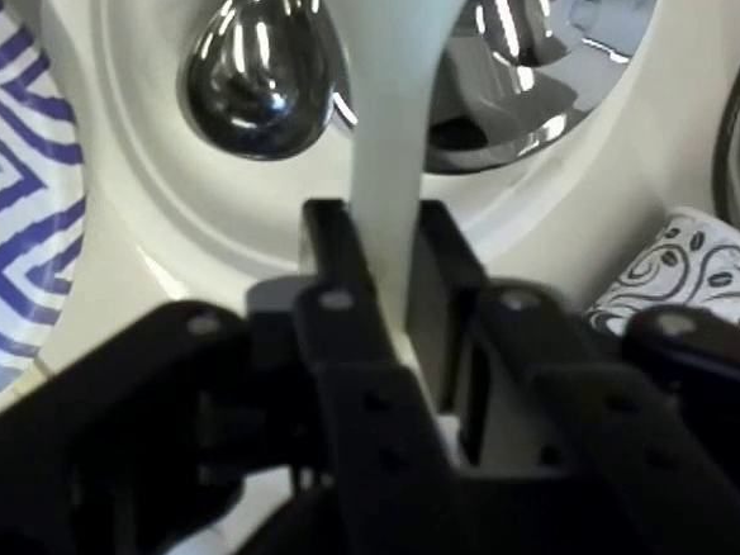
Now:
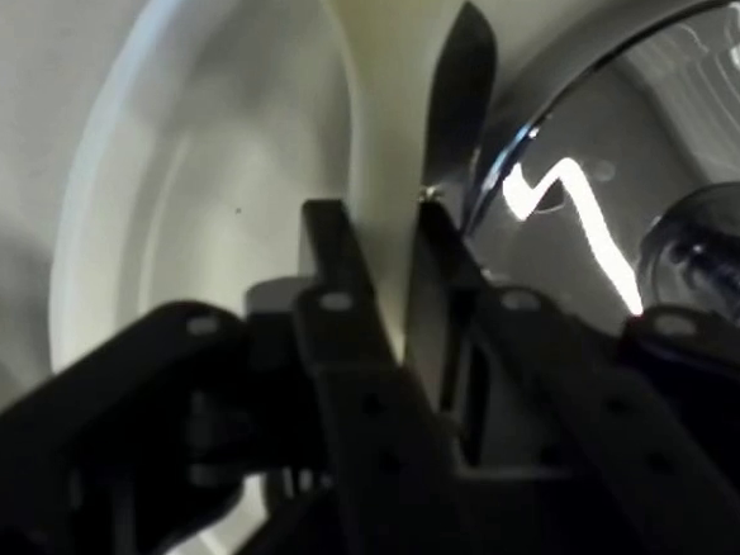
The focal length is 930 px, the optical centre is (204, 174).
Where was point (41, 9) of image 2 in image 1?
out of view
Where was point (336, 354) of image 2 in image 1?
on the gripper
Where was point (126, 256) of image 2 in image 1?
out of view
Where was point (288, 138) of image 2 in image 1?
out of view
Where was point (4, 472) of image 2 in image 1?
on the gripper
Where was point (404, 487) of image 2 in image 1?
on the gripper
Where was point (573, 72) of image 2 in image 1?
out of view
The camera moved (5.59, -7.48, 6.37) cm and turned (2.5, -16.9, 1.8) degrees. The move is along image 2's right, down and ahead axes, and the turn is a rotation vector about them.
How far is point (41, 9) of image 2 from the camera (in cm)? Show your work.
In image 1: out of view, so can't triangulate
Depth by eye ≈ 17.0 cm
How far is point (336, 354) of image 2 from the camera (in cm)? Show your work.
In image 1: it moves with the camera, so can't triangulate
Depth by eye ≈ 11.5 cm
